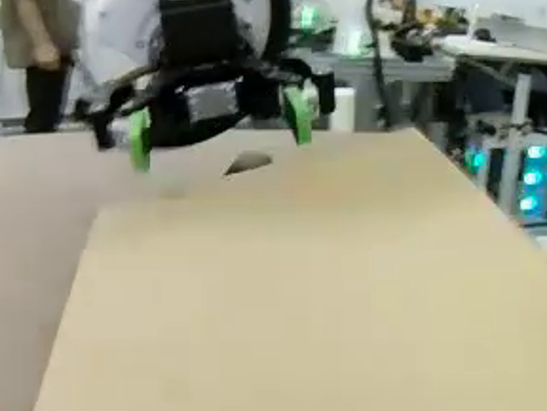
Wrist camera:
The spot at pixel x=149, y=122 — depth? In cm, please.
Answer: Approximately 41.7 centimeters.
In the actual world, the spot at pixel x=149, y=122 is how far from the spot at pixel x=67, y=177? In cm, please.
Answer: Approximately 29.8 centimeters.
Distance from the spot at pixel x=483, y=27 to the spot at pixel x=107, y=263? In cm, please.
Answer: Approximately 244.6 centimeters.
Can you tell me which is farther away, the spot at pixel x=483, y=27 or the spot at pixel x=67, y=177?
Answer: The spot at pixel x=483, y=27.
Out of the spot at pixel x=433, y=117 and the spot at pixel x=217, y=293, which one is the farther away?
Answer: The spot at pixel x=433, y=117.
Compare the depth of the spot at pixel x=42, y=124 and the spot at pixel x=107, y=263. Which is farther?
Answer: The spot at pixel x=42, y=124.
